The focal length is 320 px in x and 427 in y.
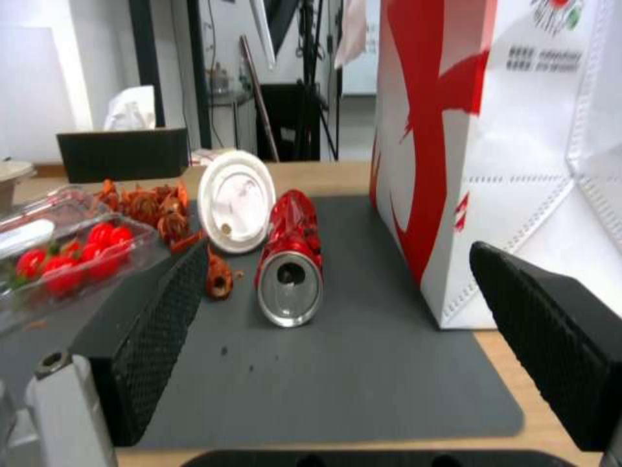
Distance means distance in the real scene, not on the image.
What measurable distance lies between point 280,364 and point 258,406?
0.034 meters

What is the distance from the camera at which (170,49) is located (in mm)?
1094

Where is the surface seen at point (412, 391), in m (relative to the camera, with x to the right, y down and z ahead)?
(0.068, 0.080, 0.214)

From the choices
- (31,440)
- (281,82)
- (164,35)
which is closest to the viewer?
(31,440)

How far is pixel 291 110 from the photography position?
2690 millimetres

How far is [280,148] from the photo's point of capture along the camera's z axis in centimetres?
279.1

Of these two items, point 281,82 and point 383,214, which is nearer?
point 383,214

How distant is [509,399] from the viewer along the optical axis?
20.7 centimetres

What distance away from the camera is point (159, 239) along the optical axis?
0.405 m

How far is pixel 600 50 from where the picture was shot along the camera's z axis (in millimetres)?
208

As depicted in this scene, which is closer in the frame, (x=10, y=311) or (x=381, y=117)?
(x=10, y=311)

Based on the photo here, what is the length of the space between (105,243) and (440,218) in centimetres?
35.8

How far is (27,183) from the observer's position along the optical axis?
2.234 ft

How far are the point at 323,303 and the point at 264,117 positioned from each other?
2.423m

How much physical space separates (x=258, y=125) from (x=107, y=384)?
2752 millimetres

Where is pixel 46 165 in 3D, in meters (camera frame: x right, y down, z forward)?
(-0.624, -0.124, 0.728)

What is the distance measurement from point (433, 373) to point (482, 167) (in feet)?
0.381

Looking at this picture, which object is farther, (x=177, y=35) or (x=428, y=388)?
(x=177, y=35)

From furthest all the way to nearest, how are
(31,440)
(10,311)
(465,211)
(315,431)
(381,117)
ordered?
(381,117), (10,311), (465,211), (315,431), (31,440)

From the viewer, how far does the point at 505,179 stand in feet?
0.747

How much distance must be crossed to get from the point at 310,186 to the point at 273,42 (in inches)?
32.41

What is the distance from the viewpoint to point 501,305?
0.104m

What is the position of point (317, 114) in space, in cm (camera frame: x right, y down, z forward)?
(3.5, -64.0, 221.6)
